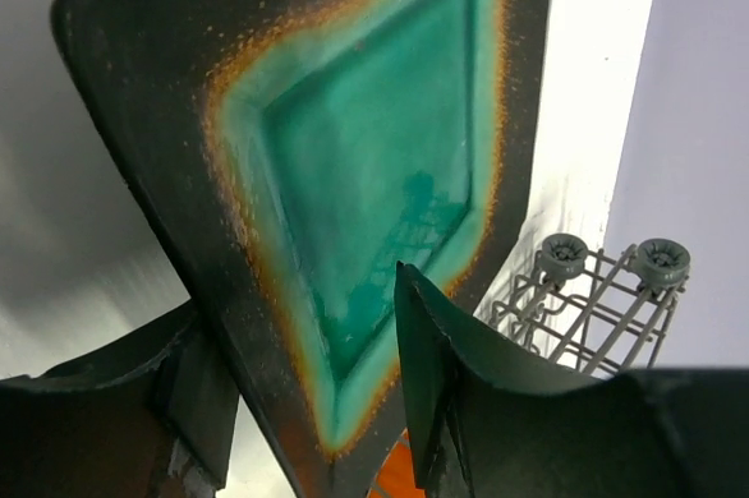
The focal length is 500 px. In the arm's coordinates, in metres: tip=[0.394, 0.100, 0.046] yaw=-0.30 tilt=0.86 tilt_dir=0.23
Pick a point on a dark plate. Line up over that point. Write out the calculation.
Dark plate: at (307, 83)
Going straight down, the gripper lands at: (298, 286)
Gap right in the picture ≈ 0.010 m
Gap up in the picture ≈ 0.060 m
Picture right, in the arm's axes = (cos(yaw), sin(yaw)) = (cos(-0.30), sin(-0.30)) = (0.955, -0.296)
Picture up, in the arm's axes = (-sin(yaw), cos(yaw)) = (0.296, 0.955)
Move = gap right * picture right + gap up * picture up = 0.010 * (0.955, -0.296) + 0.060 * (0.296, 0.955) = (0.027, 0.054) m
Goal = tip + move = (0.394, 0.100) + (0.027, 0.054) = (0.421, 0.154) m
Length of the move = sqrt(0.027^2 + 0.054^2) = 0.060 m
Lined up before the move (within 0.02 m)? 0.060 >= 0.02, so no
